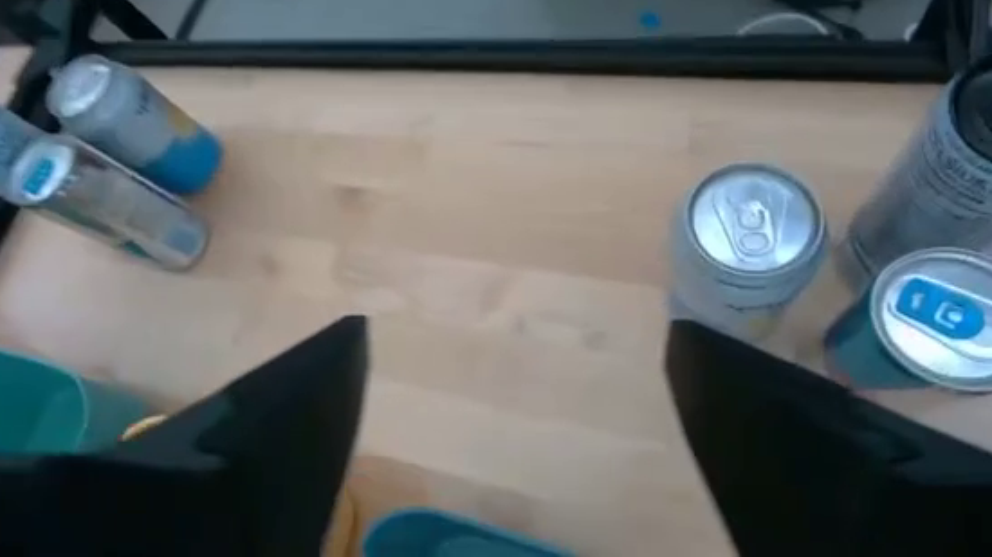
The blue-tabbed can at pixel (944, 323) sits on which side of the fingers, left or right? right
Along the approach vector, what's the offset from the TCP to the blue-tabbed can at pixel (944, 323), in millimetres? about 83 mm
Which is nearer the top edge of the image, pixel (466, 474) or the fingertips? the fingertips
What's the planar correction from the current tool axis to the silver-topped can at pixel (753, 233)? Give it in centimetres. right 11 cm, down 3 cm
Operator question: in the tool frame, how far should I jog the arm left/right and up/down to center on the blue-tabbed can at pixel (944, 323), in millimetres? right 157 mm, down 44 mm
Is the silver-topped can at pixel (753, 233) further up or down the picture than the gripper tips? up
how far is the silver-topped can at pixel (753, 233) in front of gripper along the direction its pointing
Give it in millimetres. about 139 mm
